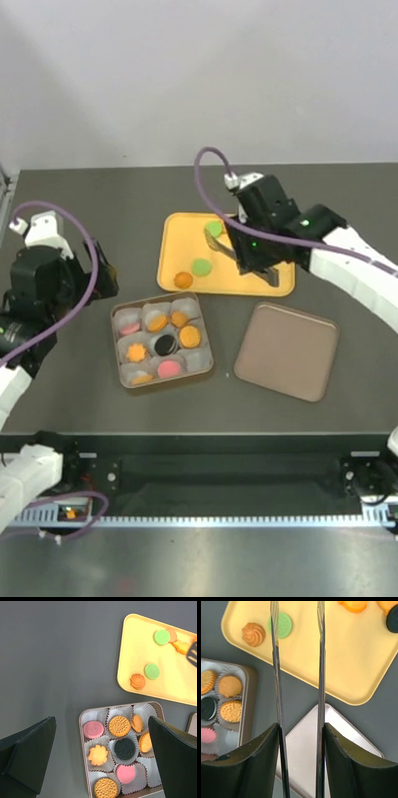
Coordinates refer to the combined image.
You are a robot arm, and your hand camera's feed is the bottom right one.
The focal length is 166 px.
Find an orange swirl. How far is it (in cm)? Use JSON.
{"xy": [253, 634], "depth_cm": 29.5}
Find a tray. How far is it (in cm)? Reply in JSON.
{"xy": [356, 660], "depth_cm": 30.9}
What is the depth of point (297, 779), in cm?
35.8
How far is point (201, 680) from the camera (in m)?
0.305
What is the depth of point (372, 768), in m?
0.045
